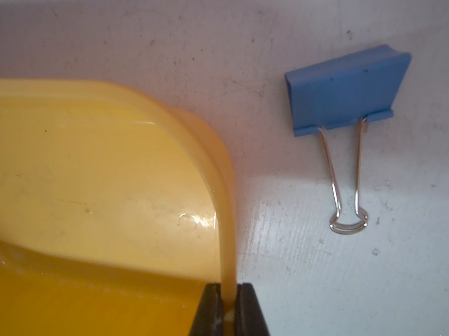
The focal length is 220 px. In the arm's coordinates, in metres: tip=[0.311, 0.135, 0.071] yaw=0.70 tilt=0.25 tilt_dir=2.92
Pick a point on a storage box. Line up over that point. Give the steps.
Storage box: at (65, 166)
Going straight down, the gripper lands at: (250, 225)
Gap right in the picture ≈ -0.132 m
Gap up in the picture ≈ 0.036 m
Picture right, in the arm's axes = (cos(yaw), sin(yaw)) = (cos(0.70), sin(0.70)) = (0.765, 0.644)
Picture up, in the arm's axes = (-sin(yaw), cos(yaw)) = (-0.644, 0.765)
Move = gap right × picture right + gap up × picture up = -0.132 × (0.765, 0.644) + 0.036 × (-0.644, 0.765) = (-0.124, -0.057) m
New position = tip + move = (0.311, 0.135) + (-0.124, -0.057) = (0.187, 0.078) m
Distance to move = √((-0.124)² + (-0.057)²) = 0.136 m
Lined up before moving (within 0.02 m)? 0.136 ≥ 0.02, so no
